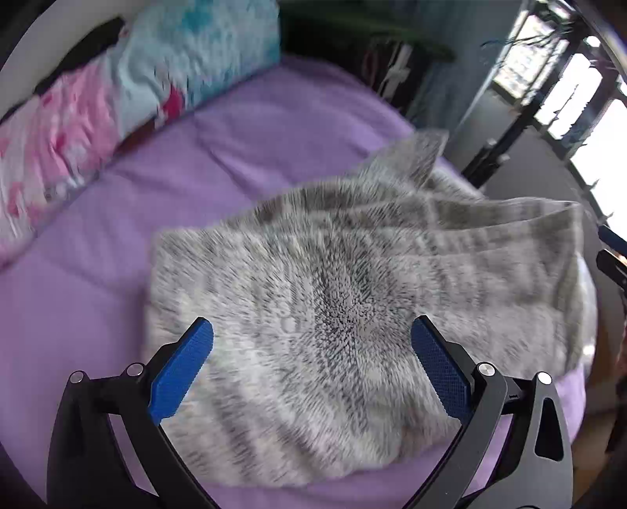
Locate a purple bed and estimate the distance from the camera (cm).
x=196, y=176, 30.1 cm

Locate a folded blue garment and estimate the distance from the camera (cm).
I can't see the folded blue garment here.

